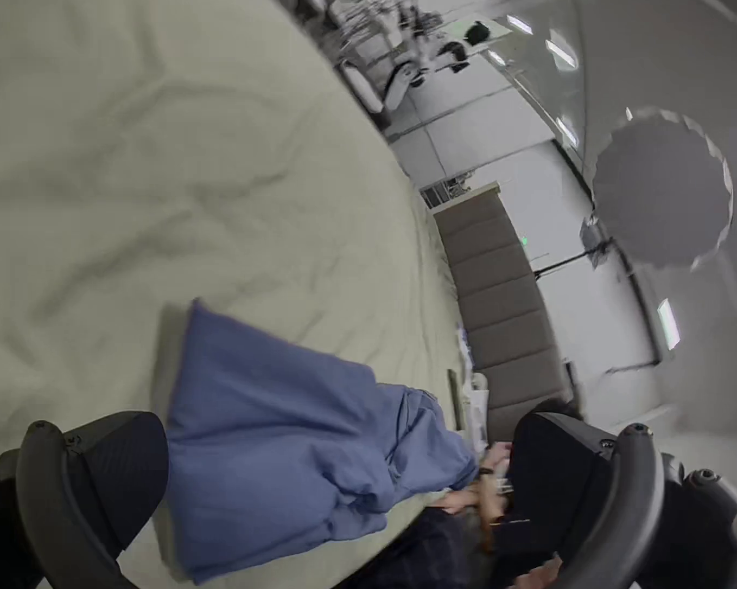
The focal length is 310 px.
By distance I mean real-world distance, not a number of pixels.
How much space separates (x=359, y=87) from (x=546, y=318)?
2.235m

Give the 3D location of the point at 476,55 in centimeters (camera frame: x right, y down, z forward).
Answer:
(161.9, -331.2, 330.7)

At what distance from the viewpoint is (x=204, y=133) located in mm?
225

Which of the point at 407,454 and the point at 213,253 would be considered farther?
the point at 407,454

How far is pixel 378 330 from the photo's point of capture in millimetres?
443

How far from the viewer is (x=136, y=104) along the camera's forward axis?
0.157 m

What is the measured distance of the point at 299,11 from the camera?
238.6 centimetres

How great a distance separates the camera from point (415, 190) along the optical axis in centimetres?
133.2

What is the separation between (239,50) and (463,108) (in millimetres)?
3616

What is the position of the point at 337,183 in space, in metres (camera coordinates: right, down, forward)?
(-0.049, -0.181, 0.478)

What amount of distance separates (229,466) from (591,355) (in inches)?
306.64

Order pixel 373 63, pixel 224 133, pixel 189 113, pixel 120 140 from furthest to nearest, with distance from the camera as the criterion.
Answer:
pixel 373 63 → pixel 224 133 → pixel 189 113 → pixel 120 140

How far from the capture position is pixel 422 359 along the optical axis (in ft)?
1.978

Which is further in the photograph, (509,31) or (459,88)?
(459,88)

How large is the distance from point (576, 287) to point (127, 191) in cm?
807.2

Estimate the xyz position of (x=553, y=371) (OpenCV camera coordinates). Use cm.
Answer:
(69.8, 29.9, 101.7)

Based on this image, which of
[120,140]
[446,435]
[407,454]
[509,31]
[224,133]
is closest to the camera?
[120,140]

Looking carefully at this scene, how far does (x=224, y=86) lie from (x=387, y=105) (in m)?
2.677

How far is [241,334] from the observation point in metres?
0.184

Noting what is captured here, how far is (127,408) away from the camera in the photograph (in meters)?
0.117

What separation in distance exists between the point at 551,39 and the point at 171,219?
9.541 meters

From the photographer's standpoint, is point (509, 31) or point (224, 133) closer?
point (224, 133)

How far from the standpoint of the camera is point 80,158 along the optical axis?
11.5 cm
